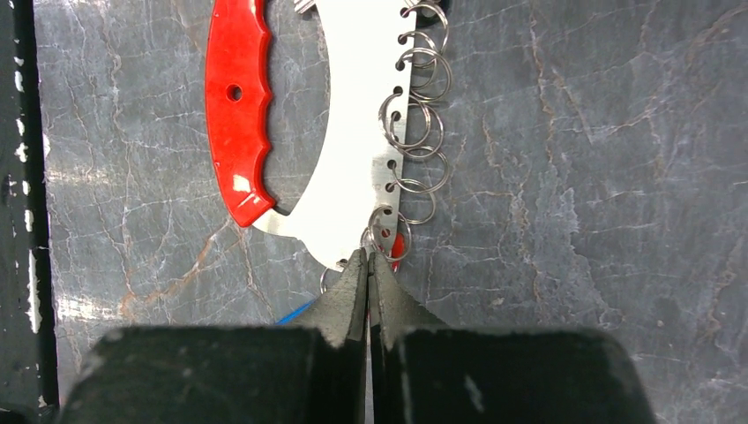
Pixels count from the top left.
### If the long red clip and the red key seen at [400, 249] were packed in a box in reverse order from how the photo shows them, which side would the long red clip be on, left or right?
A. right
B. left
A. right

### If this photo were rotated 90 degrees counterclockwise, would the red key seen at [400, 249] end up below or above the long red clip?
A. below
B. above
B. above

